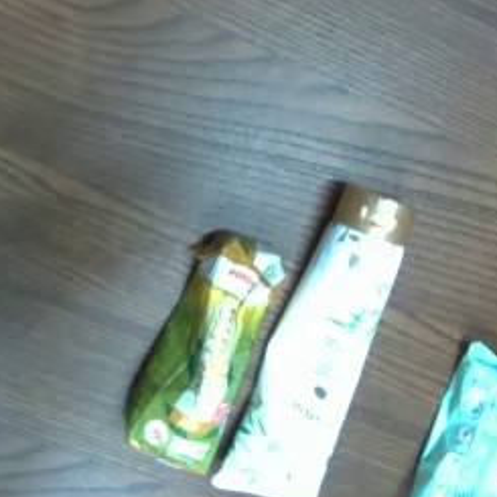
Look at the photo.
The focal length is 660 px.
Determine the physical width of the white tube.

6.0 centimeters

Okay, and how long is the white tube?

20.5 centimeters

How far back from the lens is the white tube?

41.3 centimeters

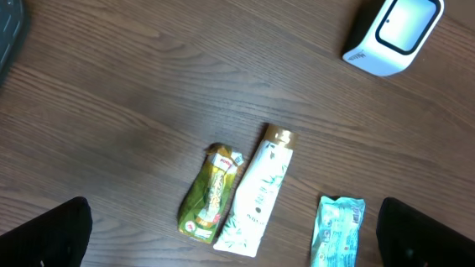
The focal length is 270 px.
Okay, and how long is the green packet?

13.6 centimeters

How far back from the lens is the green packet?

38.3 centimeters

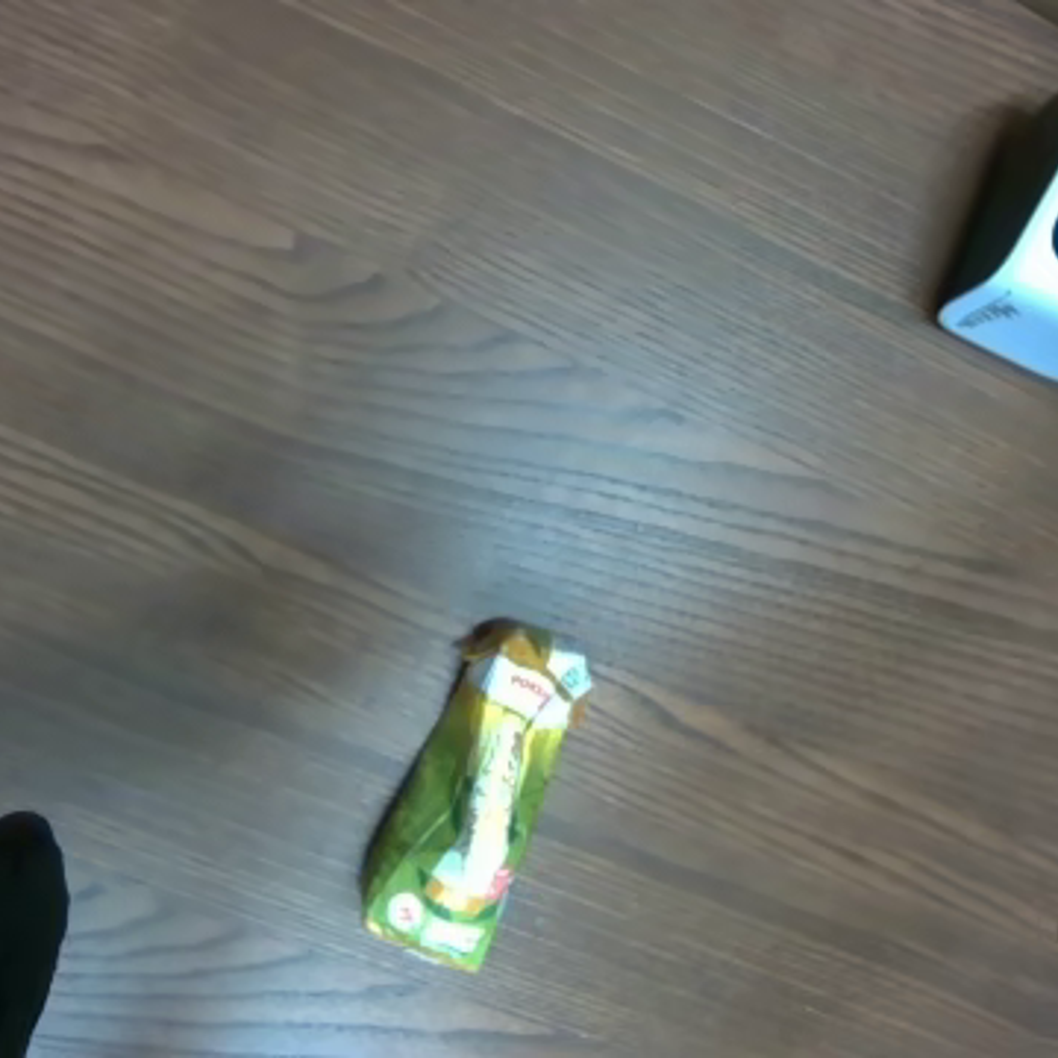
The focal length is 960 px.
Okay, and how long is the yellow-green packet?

13.6 centimeters

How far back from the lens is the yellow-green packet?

38.0 centimeters

